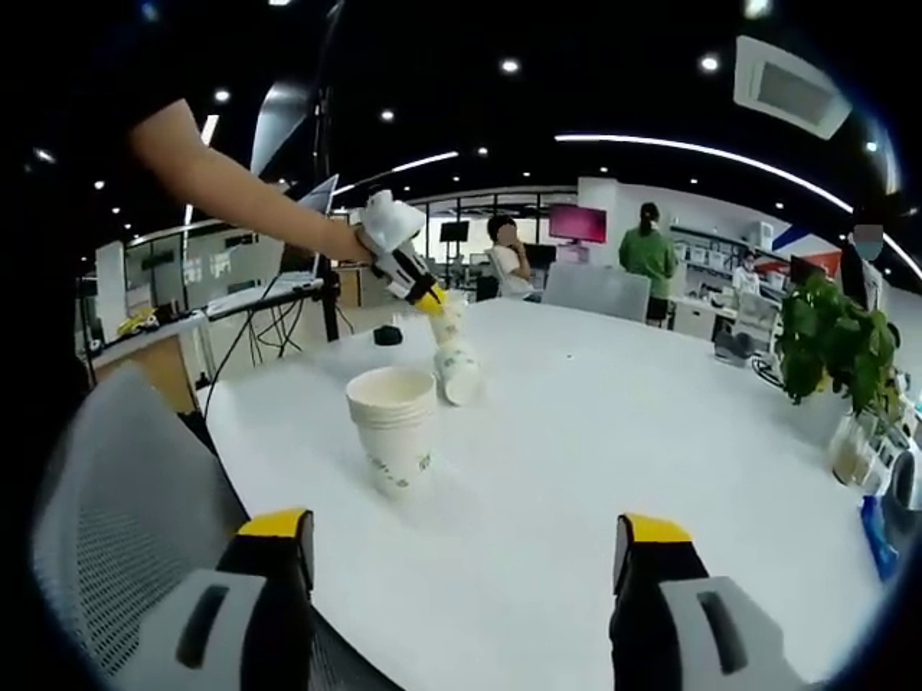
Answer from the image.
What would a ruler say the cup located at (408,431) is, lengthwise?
~0.109 metres
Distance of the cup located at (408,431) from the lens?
~0.224 metres
